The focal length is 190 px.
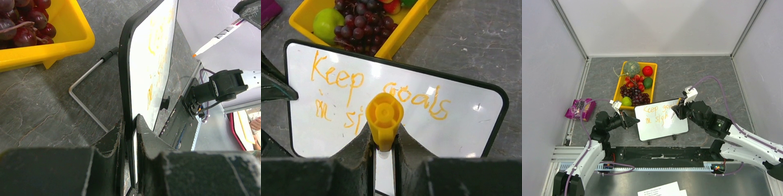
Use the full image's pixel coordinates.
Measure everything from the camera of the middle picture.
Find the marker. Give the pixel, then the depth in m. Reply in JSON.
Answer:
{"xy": [384, 117], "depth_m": 0.071}

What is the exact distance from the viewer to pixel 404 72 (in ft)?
0.740

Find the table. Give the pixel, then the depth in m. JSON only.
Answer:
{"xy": [486, 35], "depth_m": 0.367}

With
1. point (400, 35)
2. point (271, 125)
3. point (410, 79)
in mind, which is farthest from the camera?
point (271, 125)

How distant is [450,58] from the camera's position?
1.213 ft

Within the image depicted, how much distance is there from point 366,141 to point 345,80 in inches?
6.87

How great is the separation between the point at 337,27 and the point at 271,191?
37.5 centimetres

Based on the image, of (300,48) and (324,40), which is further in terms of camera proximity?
(324,40)

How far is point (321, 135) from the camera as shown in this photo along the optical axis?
1.007ft

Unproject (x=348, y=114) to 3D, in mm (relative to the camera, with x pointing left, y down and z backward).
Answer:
(61, 24, -274)

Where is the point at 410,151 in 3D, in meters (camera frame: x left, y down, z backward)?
(-0.008, 0.023, -0.085)

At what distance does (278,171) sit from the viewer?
0.107 ft

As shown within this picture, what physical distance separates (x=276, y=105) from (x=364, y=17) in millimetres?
279

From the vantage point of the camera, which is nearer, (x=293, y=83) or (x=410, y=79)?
(x=410, y=79)

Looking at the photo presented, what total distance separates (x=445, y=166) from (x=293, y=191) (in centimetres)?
2.6

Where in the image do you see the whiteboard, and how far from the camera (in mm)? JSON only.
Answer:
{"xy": [462, 128], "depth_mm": 222}

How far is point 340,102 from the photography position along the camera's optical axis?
0.895 ft

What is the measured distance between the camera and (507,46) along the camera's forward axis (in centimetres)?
35.1

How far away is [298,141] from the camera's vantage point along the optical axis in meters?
0.333

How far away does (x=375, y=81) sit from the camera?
0.795ft
